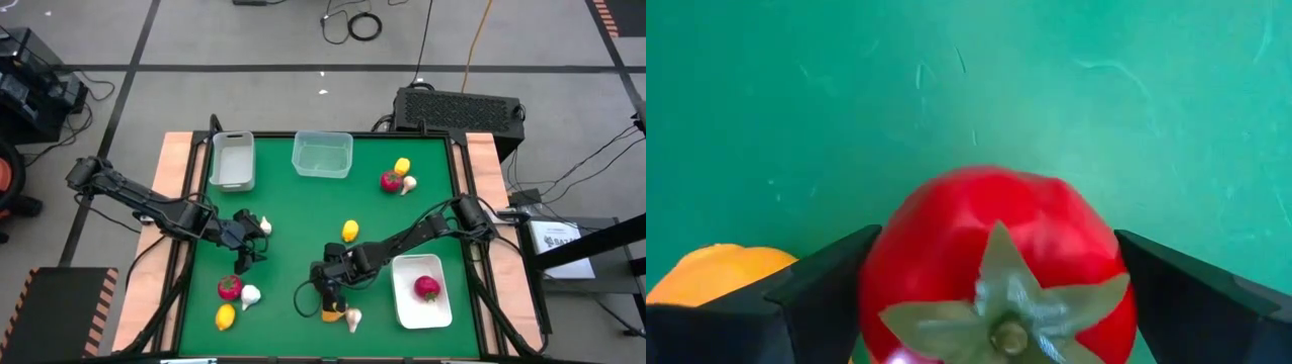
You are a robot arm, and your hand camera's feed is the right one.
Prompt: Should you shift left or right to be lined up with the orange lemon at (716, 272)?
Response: Left for the orange lemon at (716, 272).

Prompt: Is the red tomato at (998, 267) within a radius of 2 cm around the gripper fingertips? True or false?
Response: False

